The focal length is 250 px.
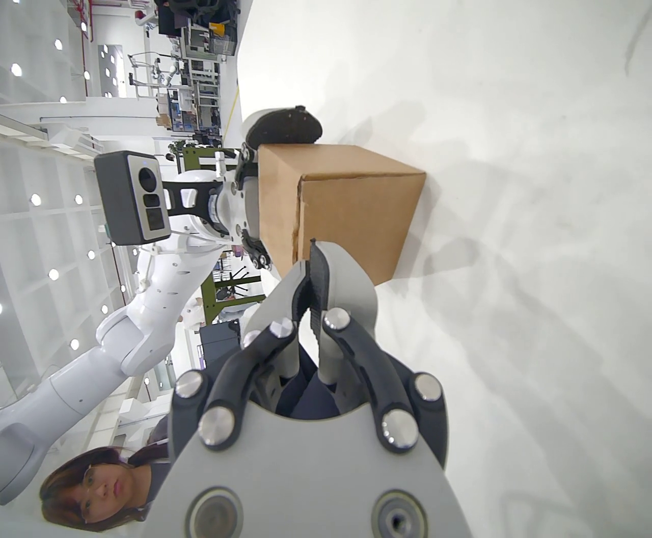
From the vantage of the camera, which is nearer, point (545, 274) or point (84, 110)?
point (545, 274)

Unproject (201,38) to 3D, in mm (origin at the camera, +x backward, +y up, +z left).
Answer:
(-3167, 3031, 1575)

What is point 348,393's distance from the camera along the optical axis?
0.275 feet

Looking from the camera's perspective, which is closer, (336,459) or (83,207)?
(336,459)

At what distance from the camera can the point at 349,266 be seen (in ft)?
0.321

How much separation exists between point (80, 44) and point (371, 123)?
7.403 metres

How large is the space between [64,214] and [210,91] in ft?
12.227

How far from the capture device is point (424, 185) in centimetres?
14.4

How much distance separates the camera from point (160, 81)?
170.04 inches

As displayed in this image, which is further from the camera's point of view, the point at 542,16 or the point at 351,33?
the point at 351,33

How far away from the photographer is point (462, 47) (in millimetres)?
108

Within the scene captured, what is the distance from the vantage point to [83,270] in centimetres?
486.9

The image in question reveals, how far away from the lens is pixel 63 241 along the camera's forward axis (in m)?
4.440

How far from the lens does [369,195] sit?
134 millimetres

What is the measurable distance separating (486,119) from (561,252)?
0.066 m

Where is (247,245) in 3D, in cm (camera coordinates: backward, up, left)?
(-21.6, 1.1, 6.1)

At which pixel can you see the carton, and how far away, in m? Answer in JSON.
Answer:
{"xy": [357, 203], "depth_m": 0.133}

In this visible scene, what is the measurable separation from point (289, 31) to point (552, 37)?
0.304 meters
